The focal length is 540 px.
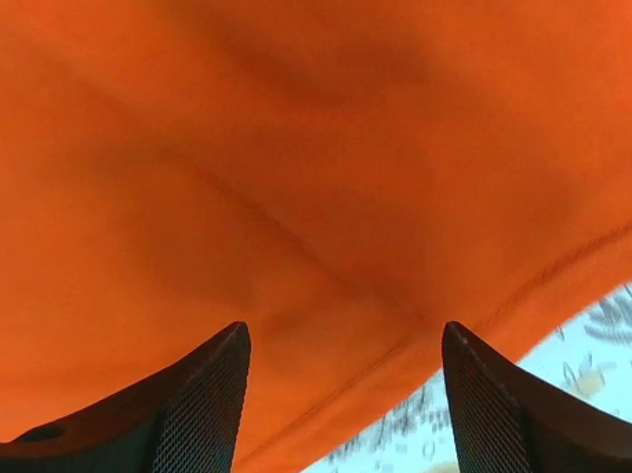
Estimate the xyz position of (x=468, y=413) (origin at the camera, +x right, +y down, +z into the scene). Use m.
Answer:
(0.032, 0.037, 0.111)

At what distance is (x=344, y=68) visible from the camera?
0.422ft

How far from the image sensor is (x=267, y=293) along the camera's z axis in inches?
6.31

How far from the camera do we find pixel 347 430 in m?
0.186

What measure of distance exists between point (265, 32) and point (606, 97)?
0.085 m

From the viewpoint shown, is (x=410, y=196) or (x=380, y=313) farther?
(x=380, y=313)

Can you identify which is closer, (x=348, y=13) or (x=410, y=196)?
(x=348, y=13)

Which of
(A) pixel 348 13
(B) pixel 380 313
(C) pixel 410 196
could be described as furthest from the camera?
(B) pixel 380 313

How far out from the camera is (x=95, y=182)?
0.142 meters

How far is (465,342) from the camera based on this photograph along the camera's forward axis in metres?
0.121

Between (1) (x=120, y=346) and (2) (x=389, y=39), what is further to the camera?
(1) (x=120, y=346)

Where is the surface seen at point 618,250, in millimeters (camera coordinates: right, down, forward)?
(89, 4, 153)

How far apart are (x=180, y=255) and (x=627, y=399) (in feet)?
0.567

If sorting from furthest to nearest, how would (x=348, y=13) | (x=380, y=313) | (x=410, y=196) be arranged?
(x=380, y=313) → (x=410, y=196) → (x=348, y=13)

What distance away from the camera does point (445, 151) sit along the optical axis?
0.140 metres

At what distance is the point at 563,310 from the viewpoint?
6.52 inches

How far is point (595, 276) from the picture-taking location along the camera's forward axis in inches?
6.22

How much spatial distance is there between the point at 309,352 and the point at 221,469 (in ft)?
0.194

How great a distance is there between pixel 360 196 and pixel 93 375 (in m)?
0.099

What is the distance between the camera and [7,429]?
0.177 metres

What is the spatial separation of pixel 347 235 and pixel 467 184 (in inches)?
1.39

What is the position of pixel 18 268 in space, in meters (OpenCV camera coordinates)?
(-0.081, 0.009, 0.152)

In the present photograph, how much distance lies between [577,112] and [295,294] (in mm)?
91
